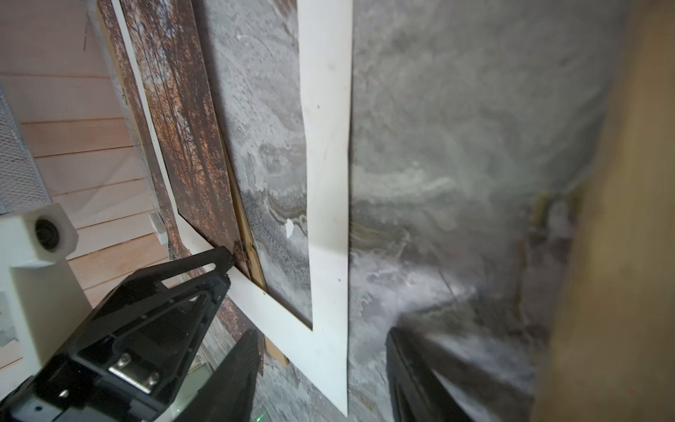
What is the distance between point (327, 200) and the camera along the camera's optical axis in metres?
0.103

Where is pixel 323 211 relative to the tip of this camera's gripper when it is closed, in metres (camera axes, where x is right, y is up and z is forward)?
(0.002, 0.049, 0.012)

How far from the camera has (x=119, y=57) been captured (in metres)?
0.305

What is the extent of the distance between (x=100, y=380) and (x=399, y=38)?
0.669 ft

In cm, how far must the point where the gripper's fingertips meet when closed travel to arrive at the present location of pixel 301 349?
8.2

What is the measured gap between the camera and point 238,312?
24.9 centimetres

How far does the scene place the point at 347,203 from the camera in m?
0.095

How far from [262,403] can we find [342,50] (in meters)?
0.355

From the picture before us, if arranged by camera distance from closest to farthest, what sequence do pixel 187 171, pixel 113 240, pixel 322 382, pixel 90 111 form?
pixel 322 382
pixel 187 171
pixel 90 111
pixel 113 240

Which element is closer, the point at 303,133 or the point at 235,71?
the point at 303,133

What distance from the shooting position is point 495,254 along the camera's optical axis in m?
0.062

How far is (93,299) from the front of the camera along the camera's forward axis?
49.6cm

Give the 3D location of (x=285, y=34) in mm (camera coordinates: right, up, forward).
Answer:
(-14, 64, 93)

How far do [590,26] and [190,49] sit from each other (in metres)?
0.172

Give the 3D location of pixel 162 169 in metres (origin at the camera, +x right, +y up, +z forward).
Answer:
(-0.208, 0.046, 0.310)

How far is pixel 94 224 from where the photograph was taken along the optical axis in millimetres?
485

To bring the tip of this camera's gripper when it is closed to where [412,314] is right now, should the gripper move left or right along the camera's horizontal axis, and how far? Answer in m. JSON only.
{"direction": "right", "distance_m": 0.035}

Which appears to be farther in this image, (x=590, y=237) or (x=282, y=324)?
(x=282, y=324)

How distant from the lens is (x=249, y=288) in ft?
0.650

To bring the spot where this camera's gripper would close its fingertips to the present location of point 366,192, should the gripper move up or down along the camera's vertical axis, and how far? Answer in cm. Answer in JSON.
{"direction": "up", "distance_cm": 5.5}

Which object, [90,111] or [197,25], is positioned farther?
[90,111]

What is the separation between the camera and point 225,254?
19.8 centimetres

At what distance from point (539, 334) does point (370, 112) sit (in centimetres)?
7.3

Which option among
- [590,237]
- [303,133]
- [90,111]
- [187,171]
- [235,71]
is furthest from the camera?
[90,111]

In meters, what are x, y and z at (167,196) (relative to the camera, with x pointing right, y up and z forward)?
(-0.217, 0.014, 0.334)

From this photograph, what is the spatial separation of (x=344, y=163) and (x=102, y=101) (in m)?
0.618

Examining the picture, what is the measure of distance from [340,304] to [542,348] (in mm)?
75
